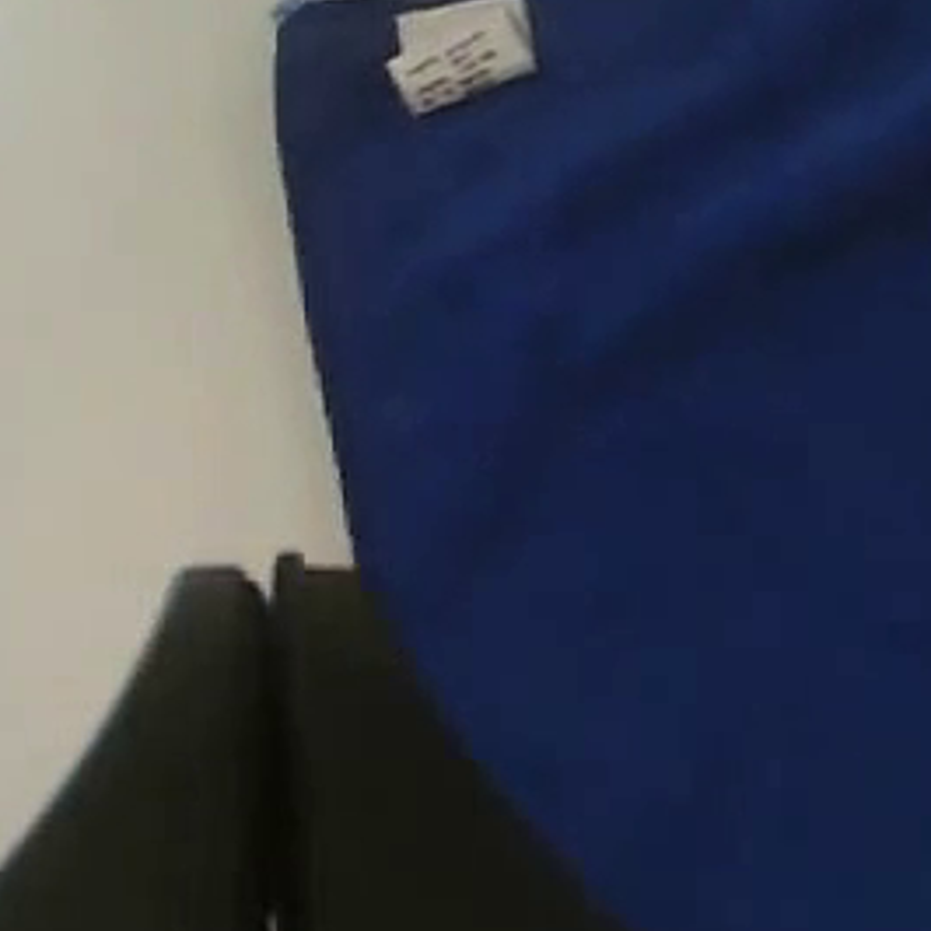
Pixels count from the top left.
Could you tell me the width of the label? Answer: 0.02 metres
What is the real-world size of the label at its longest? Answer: 0.03 metres
